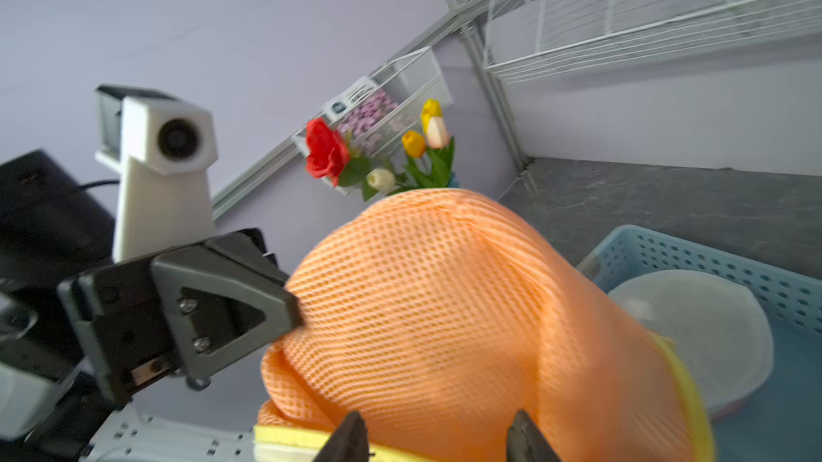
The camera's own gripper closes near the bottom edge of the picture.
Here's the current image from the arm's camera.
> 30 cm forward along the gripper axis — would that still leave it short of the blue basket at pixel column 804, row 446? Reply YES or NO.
NO
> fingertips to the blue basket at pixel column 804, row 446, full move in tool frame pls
It's 33.5 cm right, 19.5 cm down and 12.7 cm forward.
